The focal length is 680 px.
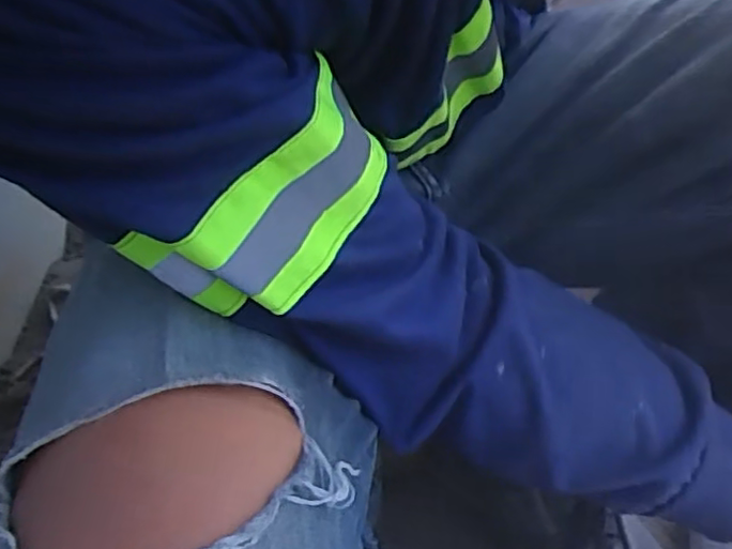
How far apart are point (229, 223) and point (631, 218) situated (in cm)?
25.2

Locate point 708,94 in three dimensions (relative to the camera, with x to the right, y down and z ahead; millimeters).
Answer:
(177, -93, 373)

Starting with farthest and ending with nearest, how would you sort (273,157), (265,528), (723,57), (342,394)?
(723,57) > (342,394) > (273,157) > (265,528)

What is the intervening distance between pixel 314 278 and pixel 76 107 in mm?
106

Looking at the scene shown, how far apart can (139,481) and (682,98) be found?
0.334m

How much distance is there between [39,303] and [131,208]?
2.270 feet

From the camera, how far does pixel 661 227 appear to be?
1.274 ft

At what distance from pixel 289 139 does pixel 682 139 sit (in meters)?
0.242

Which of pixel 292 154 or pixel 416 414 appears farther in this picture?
pixel 416 414

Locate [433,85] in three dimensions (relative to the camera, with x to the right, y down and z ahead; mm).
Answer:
(31, -88, 322)

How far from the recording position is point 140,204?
0.214 metres

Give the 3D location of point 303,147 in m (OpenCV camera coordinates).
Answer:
(-0.022, -0.045, 0.239)

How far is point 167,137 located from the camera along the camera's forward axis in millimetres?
205

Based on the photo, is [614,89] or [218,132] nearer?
[218,132]

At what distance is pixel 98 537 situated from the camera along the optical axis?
0.635 ft

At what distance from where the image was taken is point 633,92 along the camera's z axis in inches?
15.64

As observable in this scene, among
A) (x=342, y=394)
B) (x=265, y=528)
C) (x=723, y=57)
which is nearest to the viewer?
(x=265, y=528)

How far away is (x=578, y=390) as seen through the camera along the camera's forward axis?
335 mm

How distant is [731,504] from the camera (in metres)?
0.340

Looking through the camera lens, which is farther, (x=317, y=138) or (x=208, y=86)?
(x=317, y=138)

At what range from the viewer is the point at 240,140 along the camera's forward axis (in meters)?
0.222

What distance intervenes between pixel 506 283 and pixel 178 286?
16.7 centimetres

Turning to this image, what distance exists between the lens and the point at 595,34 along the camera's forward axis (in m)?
0.434
